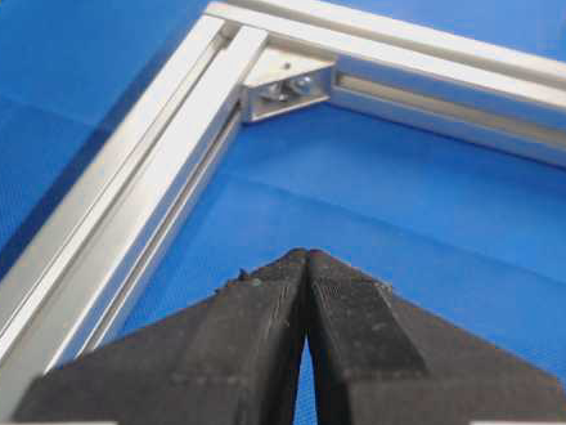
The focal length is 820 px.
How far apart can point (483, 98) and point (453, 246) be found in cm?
6.4

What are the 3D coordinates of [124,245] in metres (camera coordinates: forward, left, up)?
(0.262, 0.051, -0.010)

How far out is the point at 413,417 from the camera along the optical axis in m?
0.071

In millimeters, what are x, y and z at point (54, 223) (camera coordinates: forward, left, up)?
(265, 74, -4)

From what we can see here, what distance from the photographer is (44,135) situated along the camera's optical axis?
0.329 m

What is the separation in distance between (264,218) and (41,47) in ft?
0.463

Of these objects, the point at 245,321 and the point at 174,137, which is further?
the point at 174,137

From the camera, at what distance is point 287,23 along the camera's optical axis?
346 millimetres

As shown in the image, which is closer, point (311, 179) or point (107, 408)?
point (107, 408)

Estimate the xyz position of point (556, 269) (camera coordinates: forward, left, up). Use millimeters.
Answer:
(295, -99, -21)

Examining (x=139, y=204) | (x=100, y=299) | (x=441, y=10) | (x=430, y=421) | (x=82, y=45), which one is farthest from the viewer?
(x=441, y=10)

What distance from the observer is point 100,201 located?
0.909 ft

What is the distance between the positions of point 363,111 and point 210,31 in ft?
0.235

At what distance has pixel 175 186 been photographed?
0.948 feet

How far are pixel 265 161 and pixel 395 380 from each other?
9.91 inches

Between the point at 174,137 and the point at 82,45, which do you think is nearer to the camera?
the point at 174,137

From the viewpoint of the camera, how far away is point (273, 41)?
0.344 m

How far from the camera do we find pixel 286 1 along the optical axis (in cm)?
35.5

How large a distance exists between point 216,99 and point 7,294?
0.111m

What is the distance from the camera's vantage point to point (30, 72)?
356 millimetres

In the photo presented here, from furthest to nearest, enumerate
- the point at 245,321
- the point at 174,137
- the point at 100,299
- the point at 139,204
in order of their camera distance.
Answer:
the point at 174,137 → the point at 139,204 → the point at 100,299 → the point at 245,321

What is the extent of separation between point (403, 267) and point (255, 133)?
0.286 ft

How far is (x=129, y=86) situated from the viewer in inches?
13.88
